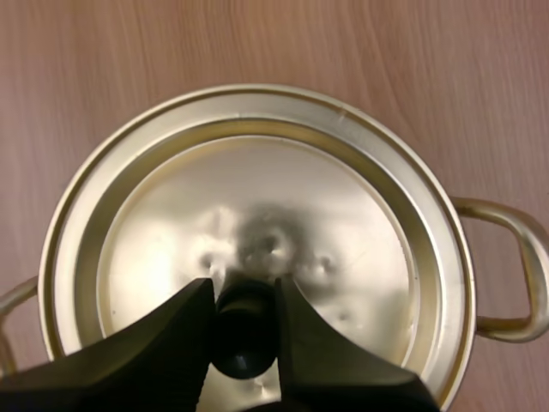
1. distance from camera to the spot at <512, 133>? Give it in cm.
19.3cm
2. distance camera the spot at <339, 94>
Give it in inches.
7.8in
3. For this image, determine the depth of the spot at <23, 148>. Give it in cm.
21.9cm
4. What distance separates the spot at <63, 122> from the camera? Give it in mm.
215mm
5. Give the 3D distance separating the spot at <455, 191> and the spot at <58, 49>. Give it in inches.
10.4in
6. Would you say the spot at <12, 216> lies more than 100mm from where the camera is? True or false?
true
